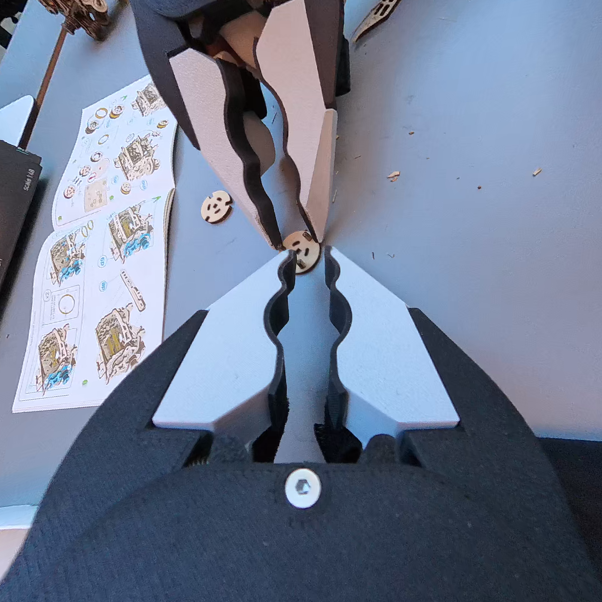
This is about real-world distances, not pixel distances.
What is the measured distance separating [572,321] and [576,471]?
5.5 cm

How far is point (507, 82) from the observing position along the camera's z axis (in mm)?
146

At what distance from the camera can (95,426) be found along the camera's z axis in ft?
0.222

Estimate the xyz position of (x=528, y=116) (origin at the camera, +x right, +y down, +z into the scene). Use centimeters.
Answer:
(11.4, -9.3, 13.9)

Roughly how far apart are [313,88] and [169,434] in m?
0.135

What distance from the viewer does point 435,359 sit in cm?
7.8

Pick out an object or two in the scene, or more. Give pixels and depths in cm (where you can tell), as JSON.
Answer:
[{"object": "disc", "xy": [303, 254]}, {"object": "open instruction booklet", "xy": [109, 249], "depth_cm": 23.7}, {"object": "wooden offcut", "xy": [377, 12], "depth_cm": 19.0}]

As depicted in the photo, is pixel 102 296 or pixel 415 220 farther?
pixel 102 296

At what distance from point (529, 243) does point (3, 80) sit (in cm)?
72.1

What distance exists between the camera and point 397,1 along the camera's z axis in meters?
0.184

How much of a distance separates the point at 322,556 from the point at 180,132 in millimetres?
290

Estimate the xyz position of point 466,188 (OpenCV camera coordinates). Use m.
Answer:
(0.084, -0.057, 0.144)

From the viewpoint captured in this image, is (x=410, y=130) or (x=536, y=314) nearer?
(x=536, y=314)

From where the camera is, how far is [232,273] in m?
0.191

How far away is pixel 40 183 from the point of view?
1.052 ft

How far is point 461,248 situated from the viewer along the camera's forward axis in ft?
0.456

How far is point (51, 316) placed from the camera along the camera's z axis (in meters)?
0.251
